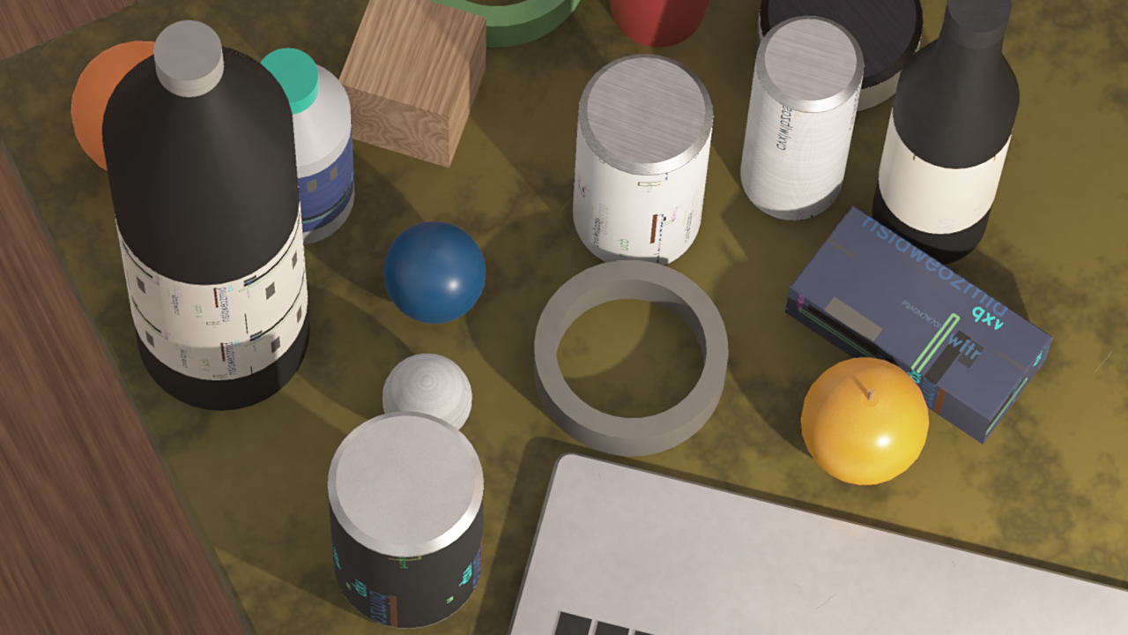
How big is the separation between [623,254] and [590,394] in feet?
0.241

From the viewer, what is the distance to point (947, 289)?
7.082 feet

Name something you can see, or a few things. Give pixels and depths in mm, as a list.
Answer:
- can (641, 160): 2085 mm

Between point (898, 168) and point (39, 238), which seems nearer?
point (898, 168)

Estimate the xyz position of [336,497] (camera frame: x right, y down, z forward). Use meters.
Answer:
(-0.108, 0.085, 2.025)

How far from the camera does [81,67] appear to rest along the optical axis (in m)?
2.235

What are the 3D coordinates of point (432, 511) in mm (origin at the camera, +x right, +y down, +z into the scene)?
(-62, 92, 2022)

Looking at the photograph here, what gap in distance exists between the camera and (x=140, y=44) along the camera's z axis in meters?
2.178

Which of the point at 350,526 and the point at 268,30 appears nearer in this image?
the point at 350,526

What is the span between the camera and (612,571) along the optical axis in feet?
6.945

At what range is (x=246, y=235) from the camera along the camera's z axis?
77.97 inches

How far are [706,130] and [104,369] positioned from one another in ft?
3.143

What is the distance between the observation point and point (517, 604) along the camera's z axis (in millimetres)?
2110

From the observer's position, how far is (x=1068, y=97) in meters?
2.241

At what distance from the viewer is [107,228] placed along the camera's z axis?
2.198 metres

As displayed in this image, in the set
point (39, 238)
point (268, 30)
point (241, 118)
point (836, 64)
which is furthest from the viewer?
point (39, 238)

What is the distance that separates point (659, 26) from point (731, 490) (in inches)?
9.83

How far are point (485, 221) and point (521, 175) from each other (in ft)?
0.106
